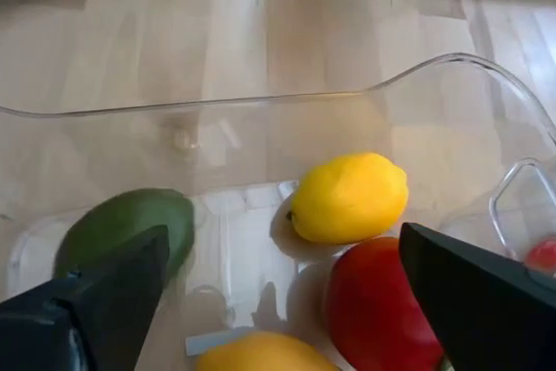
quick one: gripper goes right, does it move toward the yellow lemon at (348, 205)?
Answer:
Yes
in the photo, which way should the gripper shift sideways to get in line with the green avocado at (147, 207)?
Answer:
Left
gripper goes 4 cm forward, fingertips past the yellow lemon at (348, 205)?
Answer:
No
